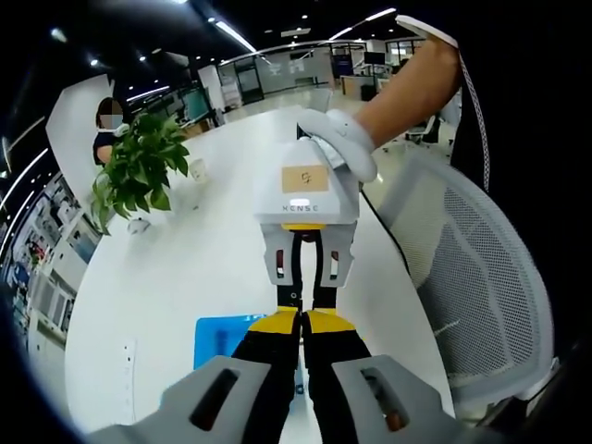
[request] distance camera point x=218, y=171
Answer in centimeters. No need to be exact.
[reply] The camera is 71 cm from point x=218, y=171.
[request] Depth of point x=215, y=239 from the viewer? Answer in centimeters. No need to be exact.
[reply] 44 cm from the camera.
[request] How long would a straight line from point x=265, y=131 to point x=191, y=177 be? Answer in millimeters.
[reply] The distance is about 477 mm.
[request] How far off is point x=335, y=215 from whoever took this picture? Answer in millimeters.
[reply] 106 mm from the camera.
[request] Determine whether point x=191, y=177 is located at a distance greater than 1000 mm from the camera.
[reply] No
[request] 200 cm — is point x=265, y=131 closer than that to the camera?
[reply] Yes
